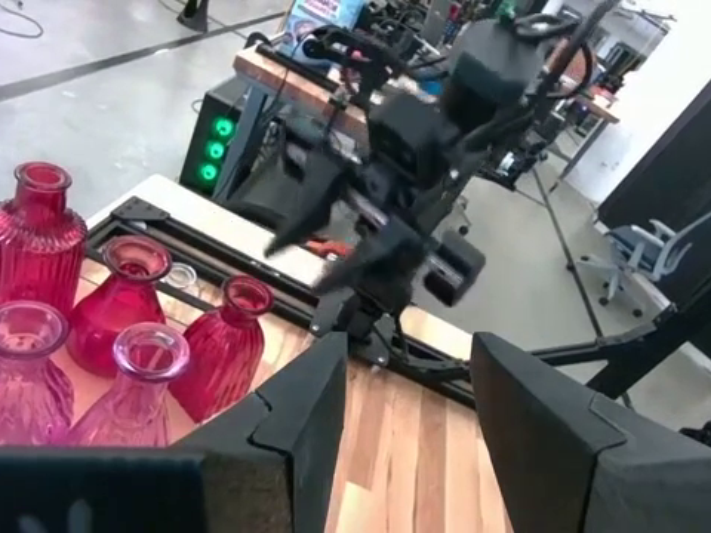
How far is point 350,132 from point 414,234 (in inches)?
54.72

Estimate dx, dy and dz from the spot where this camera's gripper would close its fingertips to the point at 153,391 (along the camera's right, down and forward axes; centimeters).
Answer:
(-10.8, 3.9, 11.8)

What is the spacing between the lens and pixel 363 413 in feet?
2.115

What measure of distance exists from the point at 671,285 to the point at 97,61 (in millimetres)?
4482

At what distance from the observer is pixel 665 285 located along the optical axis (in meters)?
3.883

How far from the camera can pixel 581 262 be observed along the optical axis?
413.9 cm

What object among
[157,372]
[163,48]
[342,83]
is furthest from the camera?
[163,48]

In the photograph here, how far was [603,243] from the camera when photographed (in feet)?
15.932

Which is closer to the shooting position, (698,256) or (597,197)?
(698,256)

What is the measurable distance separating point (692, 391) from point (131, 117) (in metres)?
4.111

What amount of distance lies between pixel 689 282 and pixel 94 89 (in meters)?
4.454

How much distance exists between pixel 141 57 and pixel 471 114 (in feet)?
11.580

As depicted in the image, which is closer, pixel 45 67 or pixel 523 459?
pixel 523 459

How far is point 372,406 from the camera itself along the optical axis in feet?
2.168

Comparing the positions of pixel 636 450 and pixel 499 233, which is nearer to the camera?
pixel 636 450

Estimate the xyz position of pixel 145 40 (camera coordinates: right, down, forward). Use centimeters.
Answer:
(-148.5, -160.6, 345.4)

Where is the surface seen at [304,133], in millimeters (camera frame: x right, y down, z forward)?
(-37, -98, 356)

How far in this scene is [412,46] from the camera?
1.710 metres

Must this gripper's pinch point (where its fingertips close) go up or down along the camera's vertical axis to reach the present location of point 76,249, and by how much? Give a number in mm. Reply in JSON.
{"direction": "up", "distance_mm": 32}

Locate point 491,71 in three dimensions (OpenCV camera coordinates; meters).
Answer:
(0.090, -0.129, 0.314)

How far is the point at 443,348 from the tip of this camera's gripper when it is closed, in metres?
0.732

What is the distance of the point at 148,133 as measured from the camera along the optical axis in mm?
2596

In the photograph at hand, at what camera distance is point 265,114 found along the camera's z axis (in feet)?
6.319

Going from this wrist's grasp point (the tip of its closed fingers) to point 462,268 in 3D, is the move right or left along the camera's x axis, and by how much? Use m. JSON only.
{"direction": "right", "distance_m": 0.059}

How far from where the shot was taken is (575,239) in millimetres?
4642

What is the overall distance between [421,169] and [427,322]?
1.874 ft

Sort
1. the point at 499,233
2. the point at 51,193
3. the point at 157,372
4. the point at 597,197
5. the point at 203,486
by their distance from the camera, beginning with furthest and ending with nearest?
1. the point at 597,197
2. the point at 499,233
3. the point at 51,193
4. the point at 157,372
5. the point at 203,486
